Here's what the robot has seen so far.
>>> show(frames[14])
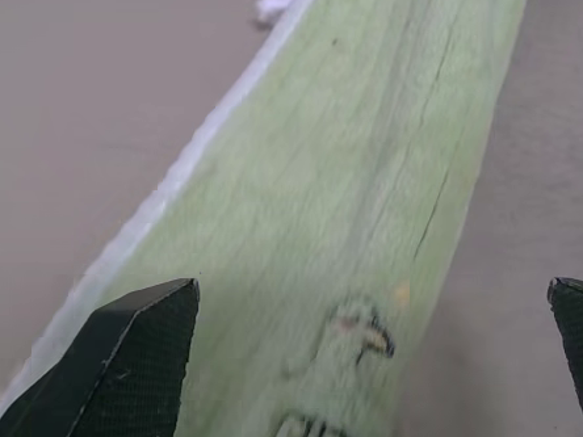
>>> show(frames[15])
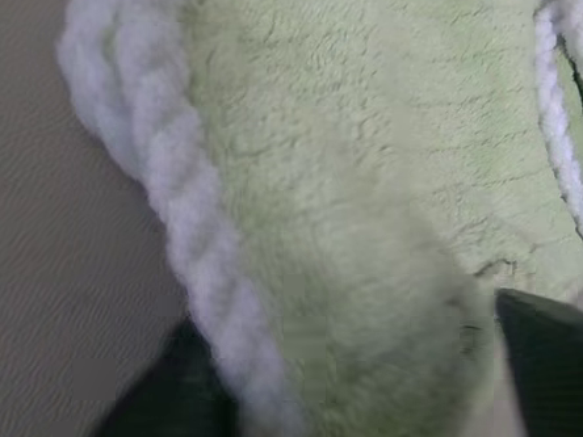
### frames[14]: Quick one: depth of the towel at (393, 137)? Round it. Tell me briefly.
Approximately 0.17 m.

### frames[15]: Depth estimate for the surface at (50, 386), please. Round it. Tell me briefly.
0.08 m or so.

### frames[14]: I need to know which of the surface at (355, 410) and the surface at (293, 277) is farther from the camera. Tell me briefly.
the surface at (293, 277)

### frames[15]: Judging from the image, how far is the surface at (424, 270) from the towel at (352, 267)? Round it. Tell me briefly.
About 0.02 m apart.

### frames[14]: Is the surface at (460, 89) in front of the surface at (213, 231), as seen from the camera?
nope

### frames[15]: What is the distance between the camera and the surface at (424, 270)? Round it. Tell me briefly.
Depth: 0.10 m.

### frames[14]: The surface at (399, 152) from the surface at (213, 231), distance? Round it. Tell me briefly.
About 0.06 m apart.

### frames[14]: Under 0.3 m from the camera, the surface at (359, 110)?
yep

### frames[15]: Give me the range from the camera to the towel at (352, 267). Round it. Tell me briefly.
Its depth is about 0.08 m.

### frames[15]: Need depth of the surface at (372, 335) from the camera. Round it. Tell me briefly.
The depth is 0.08 m.

